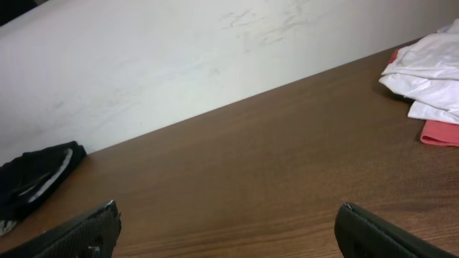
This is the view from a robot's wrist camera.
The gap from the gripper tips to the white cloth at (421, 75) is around 16.5 in.
